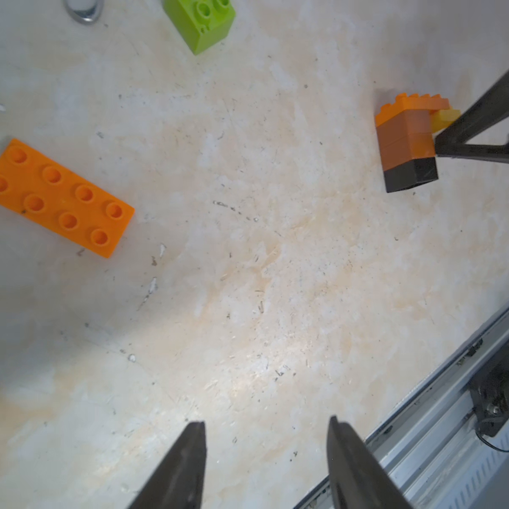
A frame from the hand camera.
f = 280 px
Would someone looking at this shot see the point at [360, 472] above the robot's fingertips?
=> no
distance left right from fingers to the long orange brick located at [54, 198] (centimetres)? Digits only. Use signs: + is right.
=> -10.7
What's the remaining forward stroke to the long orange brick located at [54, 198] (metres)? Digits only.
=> 0.085
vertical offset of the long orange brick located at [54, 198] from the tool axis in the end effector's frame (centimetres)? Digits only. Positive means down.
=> -5.2
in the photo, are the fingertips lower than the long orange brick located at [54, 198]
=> yes
